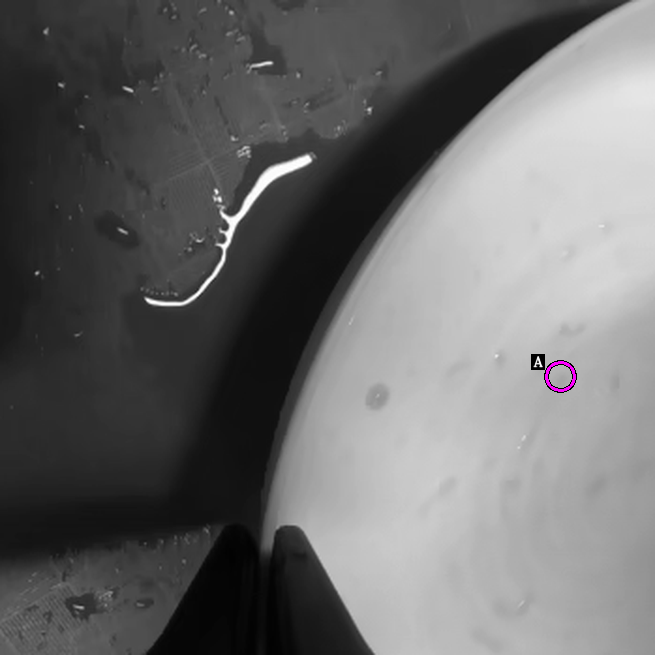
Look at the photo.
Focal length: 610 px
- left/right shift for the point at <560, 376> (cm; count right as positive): 5.8
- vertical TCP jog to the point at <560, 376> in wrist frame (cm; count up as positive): 1.4
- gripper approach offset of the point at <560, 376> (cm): 3.1
